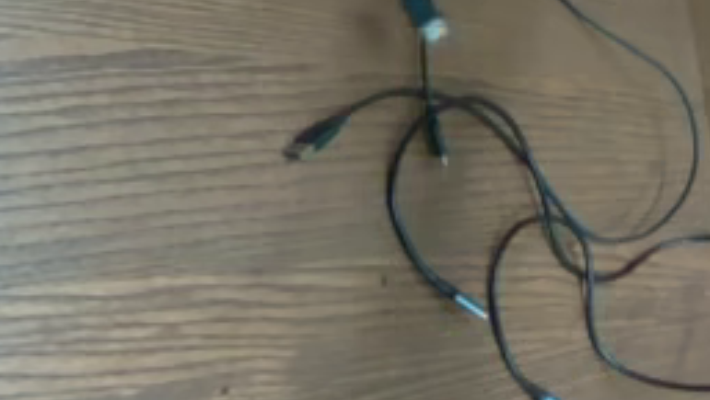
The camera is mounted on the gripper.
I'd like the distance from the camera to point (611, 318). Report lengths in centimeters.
72.2cm from the camera.
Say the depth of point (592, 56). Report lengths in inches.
It's roughly 30.1in from the lens.
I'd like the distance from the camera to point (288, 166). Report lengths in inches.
20.4in, roughly.
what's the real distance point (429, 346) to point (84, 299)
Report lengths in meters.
~0.238m
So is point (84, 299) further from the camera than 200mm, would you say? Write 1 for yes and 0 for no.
1
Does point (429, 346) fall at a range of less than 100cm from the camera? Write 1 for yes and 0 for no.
1
